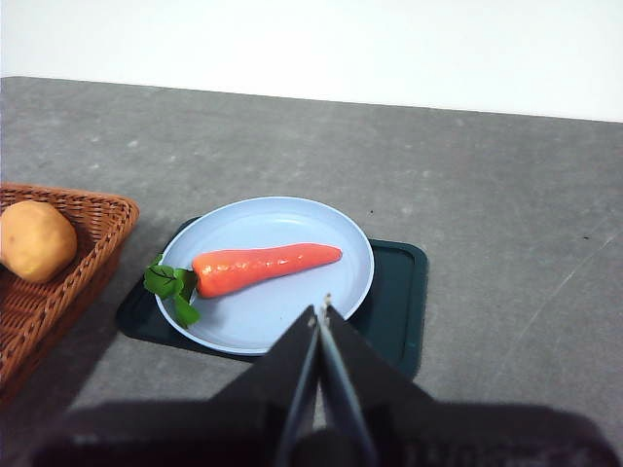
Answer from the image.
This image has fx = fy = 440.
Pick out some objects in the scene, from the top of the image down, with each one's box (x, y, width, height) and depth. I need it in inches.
brown wicker basket: [0, 182, 139, 225], 14.7 in
light blue plate: [157, 197, 217, 158], 15.1 in
dark green tray: [116, 239, 311, 139], 15.2 in
orange carrot: [192, 243, 150, 55], 15.1 in

